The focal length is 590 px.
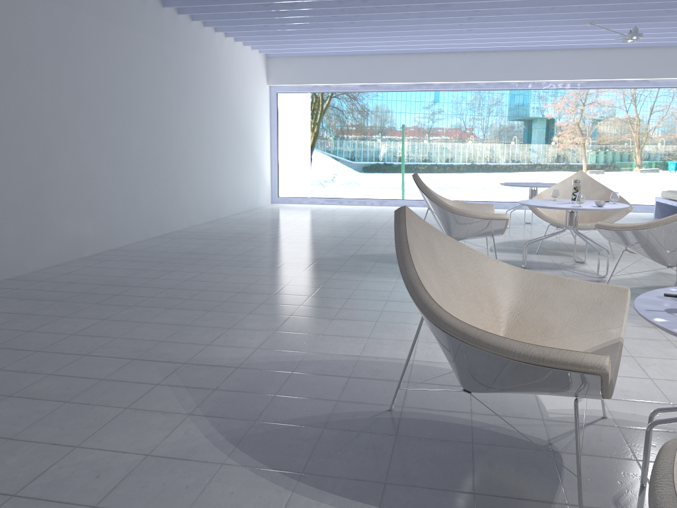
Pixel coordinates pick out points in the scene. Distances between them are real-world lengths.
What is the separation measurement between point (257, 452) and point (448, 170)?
9.91m

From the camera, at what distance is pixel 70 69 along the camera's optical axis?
4914 mm

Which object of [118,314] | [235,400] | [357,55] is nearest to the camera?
[235,400]

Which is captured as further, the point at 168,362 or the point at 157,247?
the point at 157,247

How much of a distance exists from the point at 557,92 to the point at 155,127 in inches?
294

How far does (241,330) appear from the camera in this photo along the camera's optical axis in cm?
311

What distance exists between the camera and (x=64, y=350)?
2782 mm

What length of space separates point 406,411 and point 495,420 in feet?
1.04

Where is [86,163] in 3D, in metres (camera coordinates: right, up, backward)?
(-2.22, 0.80, -5.18)

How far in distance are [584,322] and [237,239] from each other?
464cm

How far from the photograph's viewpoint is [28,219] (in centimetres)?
451

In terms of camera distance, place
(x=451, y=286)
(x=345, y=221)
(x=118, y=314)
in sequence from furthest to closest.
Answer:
(x=345, y=221)
(x=118, y=314)
(x=451, y=286)

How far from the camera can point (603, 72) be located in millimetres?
8788

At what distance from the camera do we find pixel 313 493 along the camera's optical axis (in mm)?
1642

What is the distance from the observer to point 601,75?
28.9 ft

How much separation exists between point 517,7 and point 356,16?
6.06ft

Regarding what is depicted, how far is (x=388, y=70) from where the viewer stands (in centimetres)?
942

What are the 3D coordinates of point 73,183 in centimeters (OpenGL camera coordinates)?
(-227, 60, -501)

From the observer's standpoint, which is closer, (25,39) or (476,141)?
(25,39)

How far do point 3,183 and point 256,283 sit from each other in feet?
6.48

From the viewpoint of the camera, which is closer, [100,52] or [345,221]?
[100,52]

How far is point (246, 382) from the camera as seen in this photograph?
242cm

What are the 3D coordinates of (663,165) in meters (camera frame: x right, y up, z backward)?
(5.79, 1.57, -10.45)
